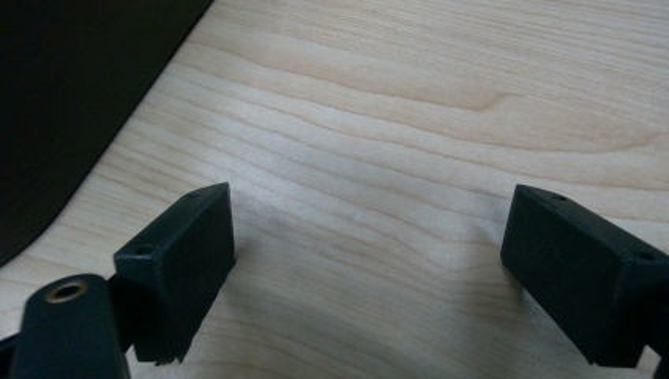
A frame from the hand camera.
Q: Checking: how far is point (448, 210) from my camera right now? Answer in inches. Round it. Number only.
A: 4
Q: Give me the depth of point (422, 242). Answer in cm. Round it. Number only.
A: 10
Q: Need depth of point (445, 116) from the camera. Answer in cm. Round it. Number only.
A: 12
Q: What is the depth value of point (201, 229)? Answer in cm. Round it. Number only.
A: 7
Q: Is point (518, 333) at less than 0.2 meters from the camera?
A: Yes
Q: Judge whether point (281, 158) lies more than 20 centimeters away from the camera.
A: No
